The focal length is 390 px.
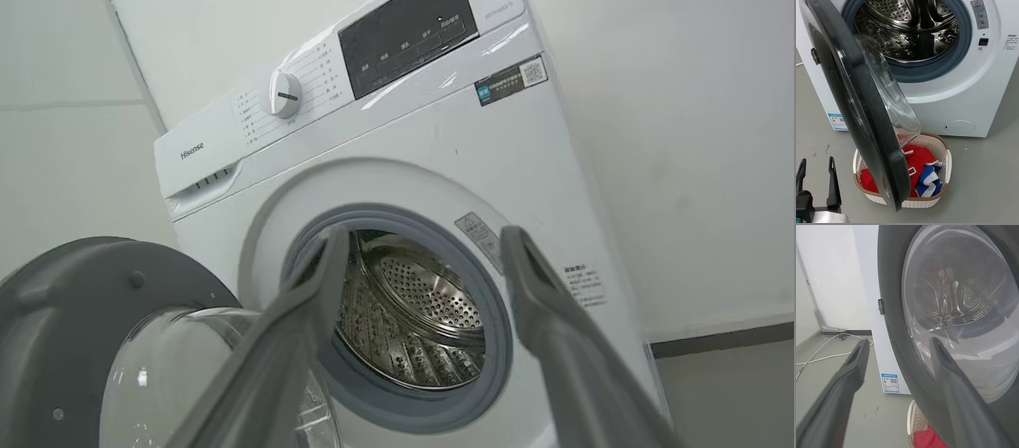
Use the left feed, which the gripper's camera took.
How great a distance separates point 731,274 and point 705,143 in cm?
30.8

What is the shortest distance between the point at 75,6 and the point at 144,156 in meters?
0.57

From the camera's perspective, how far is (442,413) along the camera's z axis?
21.20 inches

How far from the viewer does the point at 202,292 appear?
0.46 meters

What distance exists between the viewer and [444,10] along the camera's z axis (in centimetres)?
37.9

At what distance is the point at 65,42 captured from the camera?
1.27m

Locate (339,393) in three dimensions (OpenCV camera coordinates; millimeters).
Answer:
(-89, 263, 611)

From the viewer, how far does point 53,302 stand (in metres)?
0.30

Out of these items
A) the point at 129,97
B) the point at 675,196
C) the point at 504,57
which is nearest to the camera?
the point at 504,57

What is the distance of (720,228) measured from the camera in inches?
31.62

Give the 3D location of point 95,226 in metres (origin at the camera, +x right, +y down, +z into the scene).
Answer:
(-0.906, 0.007, 1.181)

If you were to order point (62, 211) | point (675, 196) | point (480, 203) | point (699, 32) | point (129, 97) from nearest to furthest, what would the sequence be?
point (480, 203), point (699, 32), point (675, 196), point (62, 211), point (129, 97)

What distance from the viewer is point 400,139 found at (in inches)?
16.78

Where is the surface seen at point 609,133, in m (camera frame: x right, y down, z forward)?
(0.486, -0.206, 0.847)

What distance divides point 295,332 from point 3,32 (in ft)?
5.45

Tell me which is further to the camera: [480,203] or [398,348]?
[398,348]

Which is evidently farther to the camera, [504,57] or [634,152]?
[634,152]

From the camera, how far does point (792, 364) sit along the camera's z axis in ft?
2.40

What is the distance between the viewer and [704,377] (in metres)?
0.81

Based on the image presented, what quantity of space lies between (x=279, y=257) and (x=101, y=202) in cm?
99.8

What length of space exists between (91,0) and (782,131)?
208.9 cm

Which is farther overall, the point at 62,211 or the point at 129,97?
the point at 129,97

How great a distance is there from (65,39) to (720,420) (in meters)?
2.08
